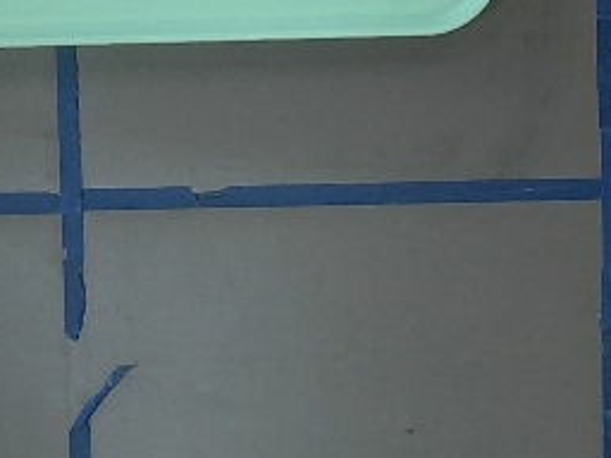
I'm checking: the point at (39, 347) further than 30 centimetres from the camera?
Yes.

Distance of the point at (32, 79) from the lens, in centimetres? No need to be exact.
Estimated at 52 centimetres.

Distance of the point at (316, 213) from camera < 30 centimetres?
No.

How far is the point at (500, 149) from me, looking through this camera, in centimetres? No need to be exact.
Its depth is about 49 centimetres.

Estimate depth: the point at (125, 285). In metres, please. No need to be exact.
It's roughly 0.52 metres from the lens.

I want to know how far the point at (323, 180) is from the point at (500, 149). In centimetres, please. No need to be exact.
Around 8 centimetres, point to point.

